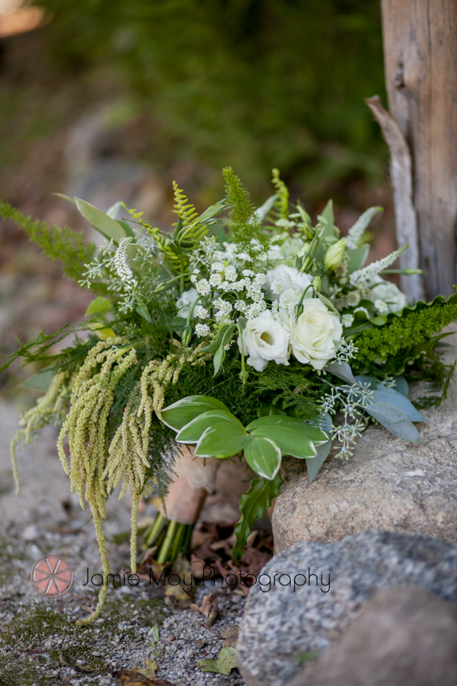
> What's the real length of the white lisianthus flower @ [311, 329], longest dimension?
8.4 cm
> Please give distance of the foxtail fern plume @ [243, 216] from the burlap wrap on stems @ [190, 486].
33.2 cm
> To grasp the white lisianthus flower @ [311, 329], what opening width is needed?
5.5 cm
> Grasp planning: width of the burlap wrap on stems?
4.9 cm
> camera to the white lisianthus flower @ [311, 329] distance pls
67.5 cm
